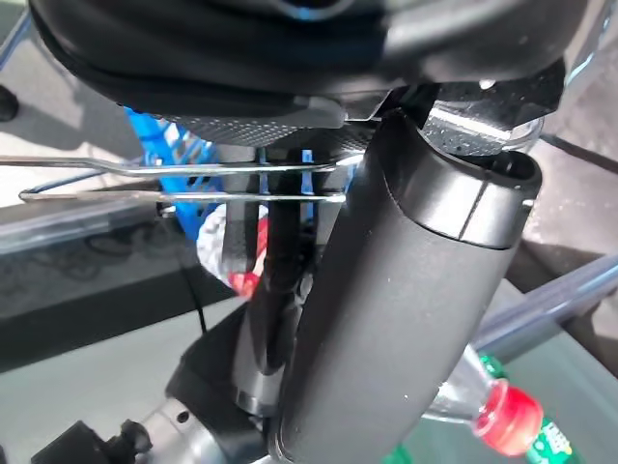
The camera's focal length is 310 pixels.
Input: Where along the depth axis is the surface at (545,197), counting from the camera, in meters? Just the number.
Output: 0.841
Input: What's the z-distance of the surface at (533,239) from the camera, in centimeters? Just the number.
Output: 86.9
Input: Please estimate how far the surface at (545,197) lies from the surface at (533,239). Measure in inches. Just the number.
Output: 4.6
